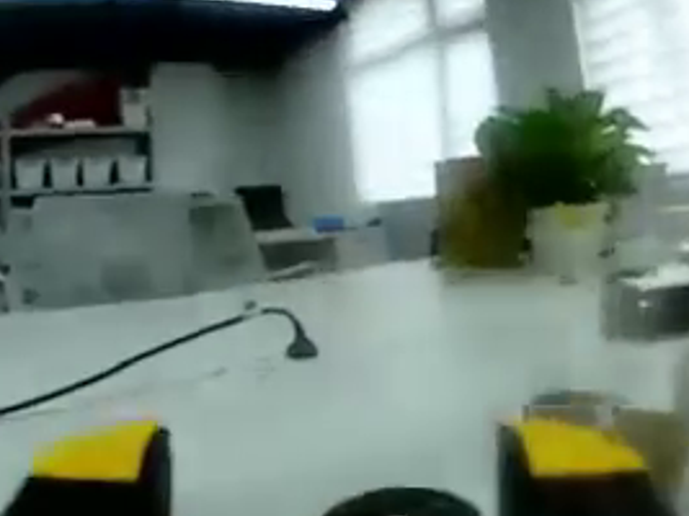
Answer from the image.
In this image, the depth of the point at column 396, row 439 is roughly 371 millimeters.
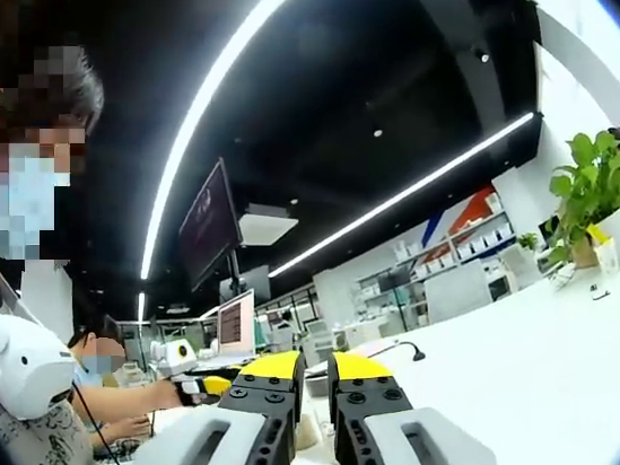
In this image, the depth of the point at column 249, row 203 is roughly 3467 millimeters.
